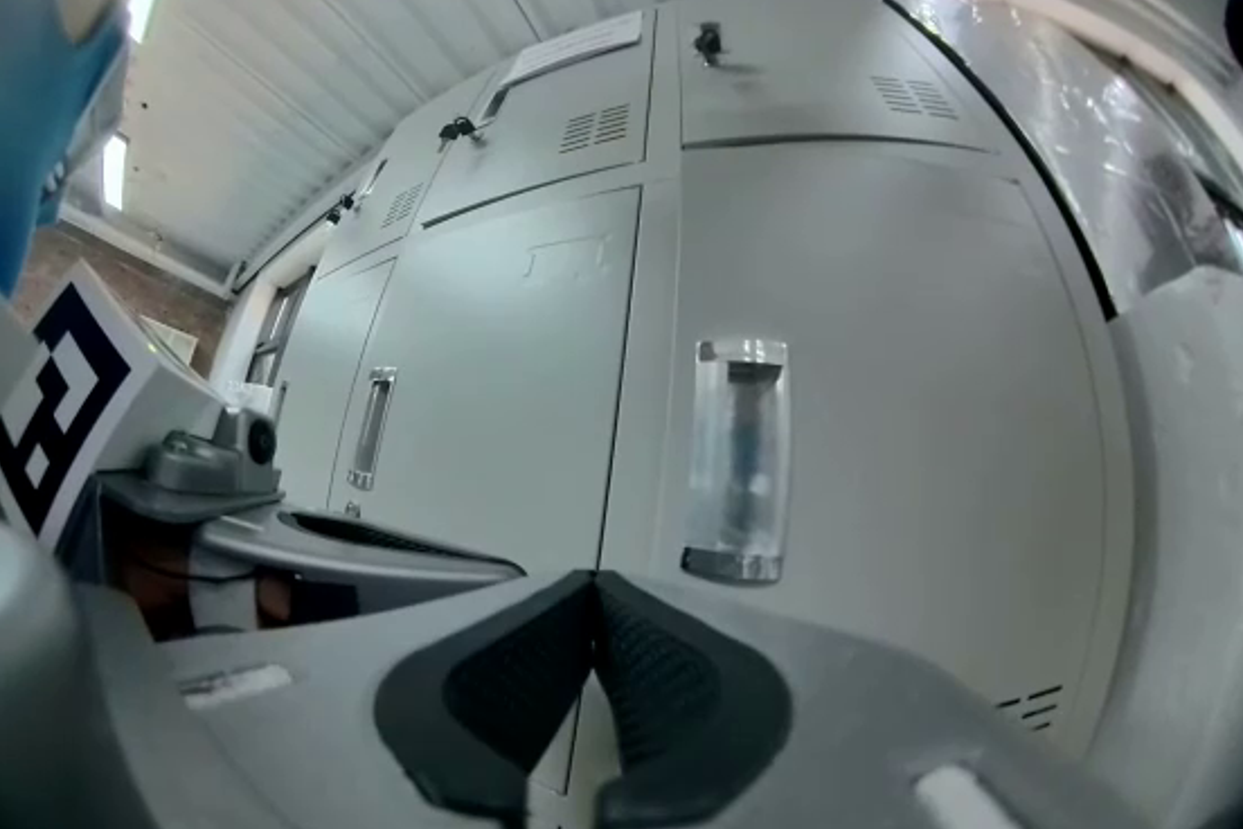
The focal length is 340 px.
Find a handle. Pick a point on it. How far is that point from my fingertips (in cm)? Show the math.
Where the fingertips would meet: at (576, 558), depth ≈ 10.7 cm
Handle: at (741, 377), depth ≈ 16.8 cm
Ahead = object depth - fingertip depth = 16.8 - 10.7 = 6.1 cm
Right of the fingertips ≈ 8.2 cm
Down from the fingertips ≈ -6.4 cm
Total distance = √(ahead² + right² + down²) = √(6.1² + 8.2² + (-6.4)²) = 12.1 cm
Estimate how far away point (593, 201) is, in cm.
24.8
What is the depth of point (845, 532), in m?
0.129
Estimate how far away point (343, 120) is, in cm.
143.2
